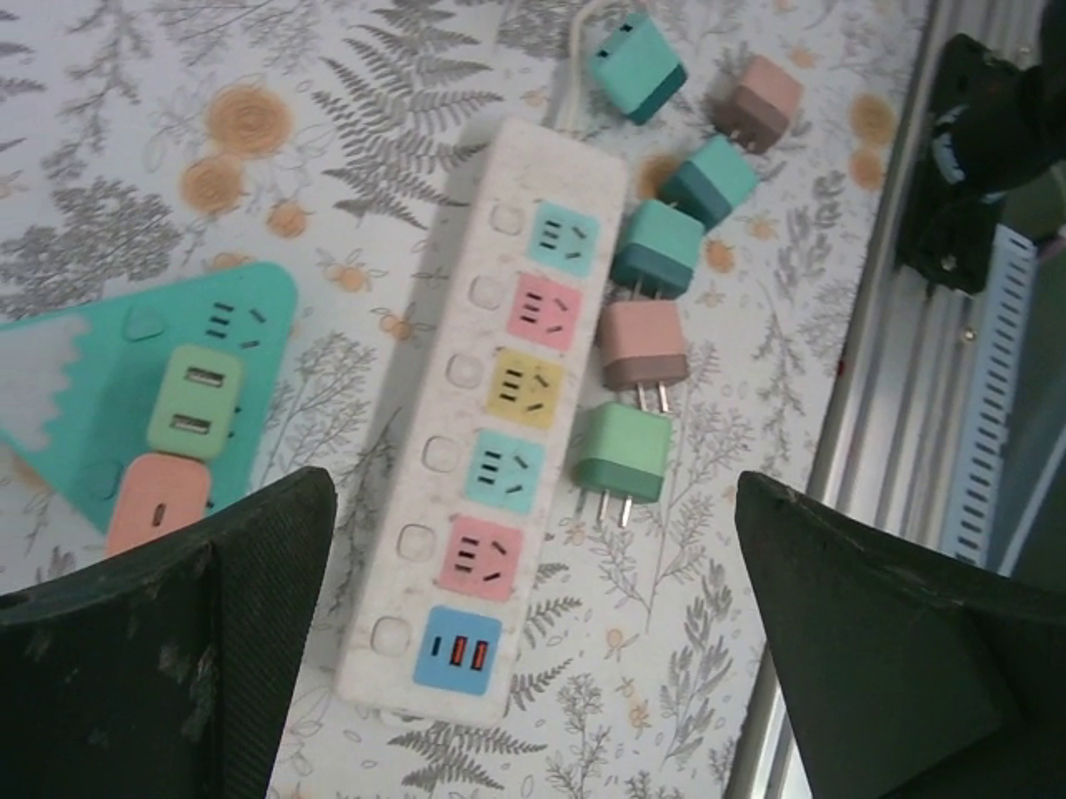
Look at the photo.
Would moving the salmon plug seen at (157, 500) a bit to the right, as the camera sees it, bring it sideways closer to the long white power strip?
yes
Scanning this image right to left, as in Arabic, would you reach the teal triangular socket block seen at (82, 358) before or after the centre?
after
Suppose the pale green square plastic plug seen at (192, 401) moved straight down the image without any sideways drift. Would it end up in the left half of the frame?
yes
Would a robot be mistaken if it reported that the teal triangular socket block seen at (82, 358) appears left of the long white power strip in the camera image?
no
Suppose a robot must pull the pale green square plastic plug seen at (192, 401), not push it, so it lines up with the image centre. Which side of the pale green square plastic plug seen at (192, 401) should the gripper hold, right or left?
right
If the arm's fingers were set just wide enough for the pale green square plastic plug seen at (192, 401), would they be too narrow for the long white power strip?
yes
